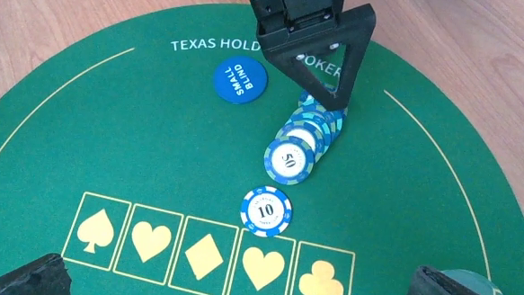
Going 40 centimetres along the direction the fingers point: short of the blue disc at pixel x=241, y=77 still?
No
